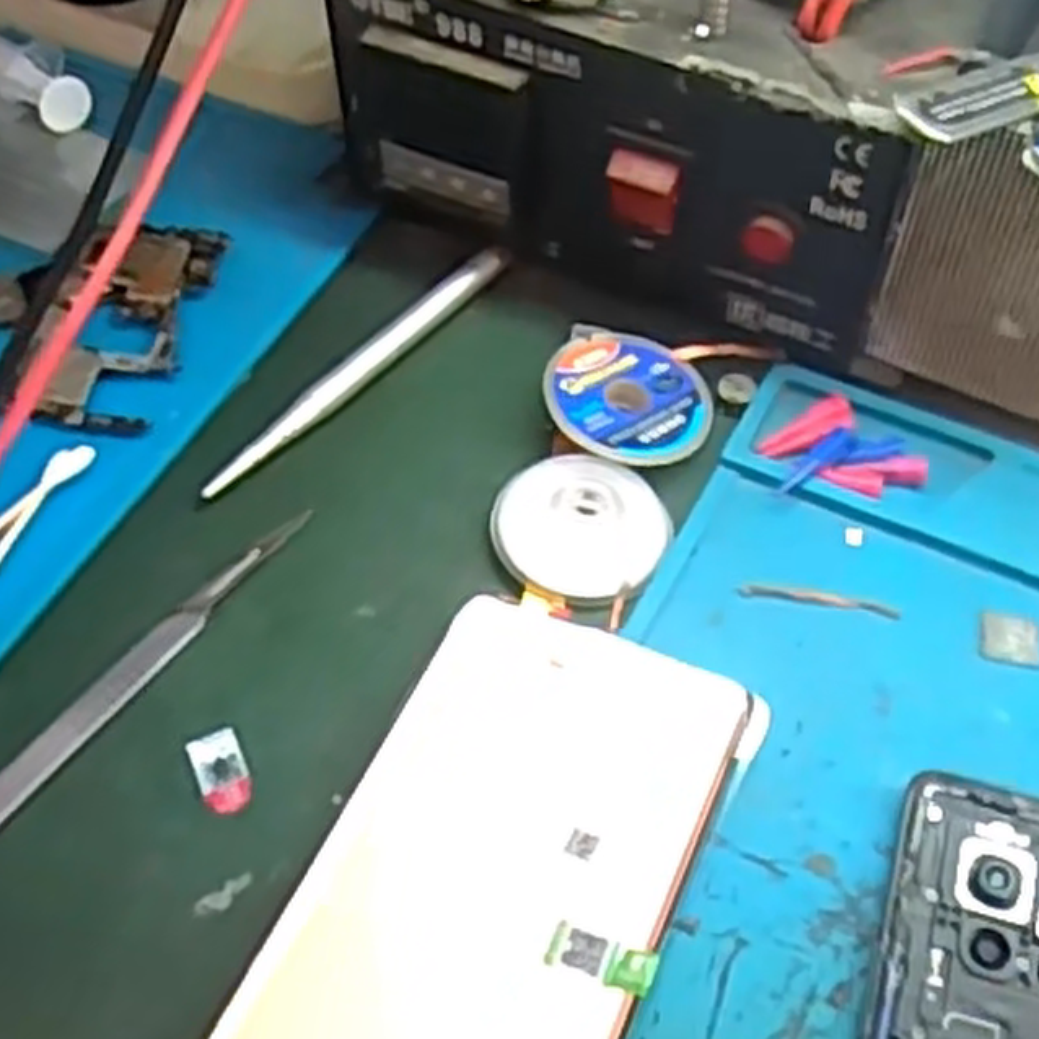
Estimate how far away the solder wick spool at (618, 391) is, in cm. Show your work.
Edges: (543, 399), (714, 399)
True size ≈ 4.6 cm
Size in pixels = 714 - 543 = 171 px
Focal length ≈ 1260 px
Depth = focal length · true size / size in pixels = 1260 · 4.6 / 171 = 33.9 cm
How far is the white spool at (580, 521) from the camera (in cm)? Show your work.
Edges: (488, 529), (673, 529)
True size ≈ 4.6 cm
Size in pixels = 673 - 488 = 185 px
Depth = focal length · true size / size in pixels = 1260 · 4.6 / 185 = 31.3 cm
